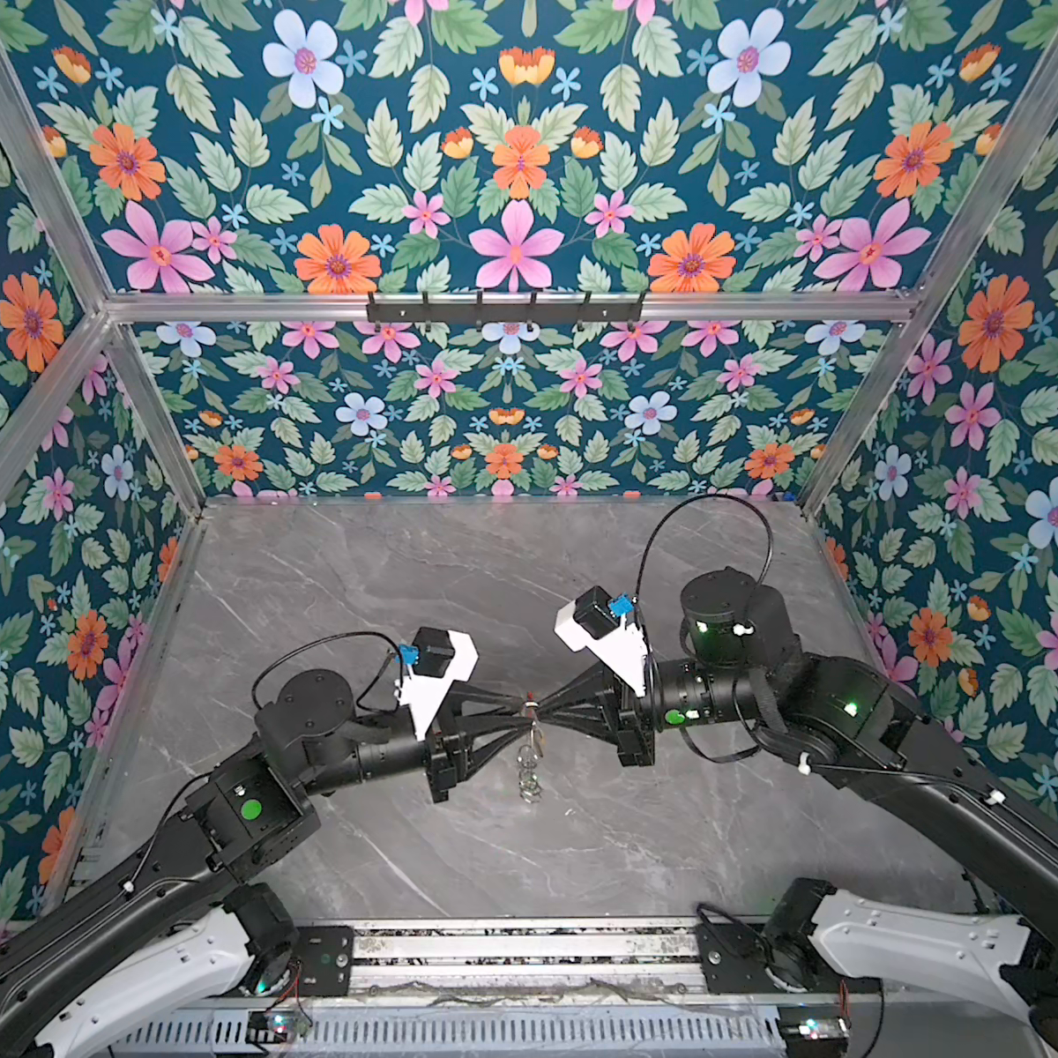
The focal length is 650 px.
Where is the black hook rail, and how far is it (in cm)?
(427, 315), 93.5 cm
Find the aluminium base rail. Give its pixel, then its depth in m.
(446, 963), 0.769 m
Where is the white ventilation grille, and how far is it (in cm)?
(330, 1033), 71.6 cm
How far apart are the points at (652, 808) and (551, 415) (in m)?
0.65
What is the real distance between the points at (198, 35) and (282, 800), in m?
0.81
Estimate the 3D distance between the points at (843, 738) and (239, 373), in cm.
97.6
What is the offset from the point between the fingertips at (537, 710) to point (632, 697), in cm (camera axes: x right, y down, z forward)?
6.9, -2.8, -7.8
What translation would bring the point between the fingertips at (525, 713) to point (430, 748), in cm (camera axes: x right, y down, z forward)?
-8.3, 1.2, -7.1
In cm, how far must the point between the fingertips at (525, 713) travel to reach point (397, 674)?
14.1
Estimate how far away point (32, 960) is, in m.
0.43
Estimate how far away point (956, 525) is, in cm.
91.2
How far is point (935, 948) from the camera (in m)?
0.53
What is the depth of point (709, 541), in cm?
117.7
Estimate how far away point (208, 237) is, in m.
0.88
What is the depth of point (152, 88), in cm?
74.8
